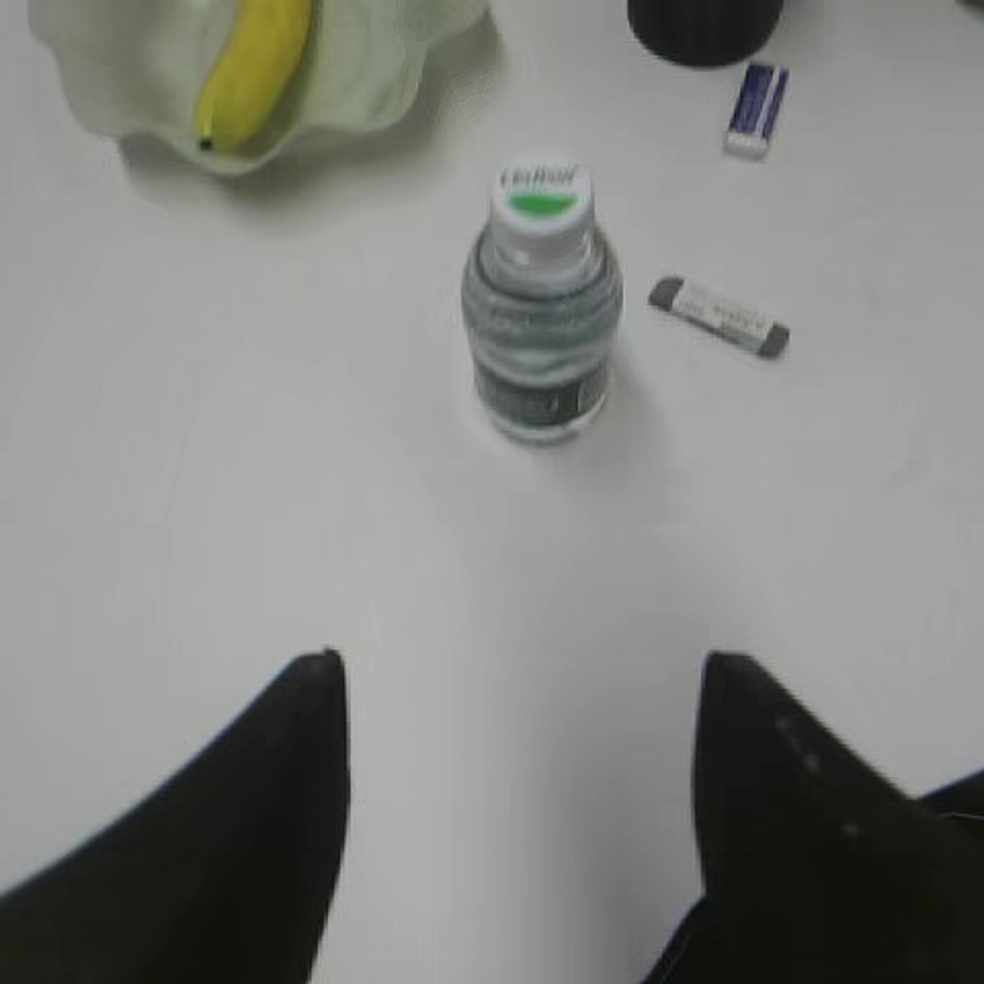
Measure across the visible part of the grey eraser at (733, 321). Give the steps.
Physical size ≈ 6.3 cm
Edge pixels: (656, 284), (783, 346)
Size in pixels = √((783 - 656)² + (346 - 284)²) = 141 px
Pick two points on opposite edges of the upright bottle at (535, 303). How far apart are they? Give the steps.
Physical size ≈ 5.6 cm
Edge pixels: (461, 312), (624, 294)
Size in pixels = √((624 - 461)² + (312 - 294)²) = 164 px
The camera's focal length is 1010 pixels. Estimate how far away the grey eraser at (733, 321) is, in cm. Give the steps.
Depth = focal length × physical size / size in pixels = 1010 × 6.3 / 141 = 45.1 cm
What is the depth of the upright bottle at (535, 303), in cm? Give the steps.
Depth = focal length × physical size / size in pixels = 1010 × 5.6 / 164 = 34.5 cm
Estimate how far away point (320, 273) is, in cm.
48.0
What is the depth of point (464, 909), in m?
0.397
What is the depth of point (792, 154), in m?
0.486
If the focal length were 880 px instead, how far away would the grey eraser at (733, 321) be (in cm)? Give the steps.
Depth = focal length × physical size / size in pixels = 880 × 6.3 / 141 = 39.3 cm
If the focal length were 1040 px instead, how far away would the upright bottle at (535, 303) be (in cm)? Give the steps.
Depth = focal length × physical size / size in pixels = 1040 × 5.6 / 164 = 35.5 cm
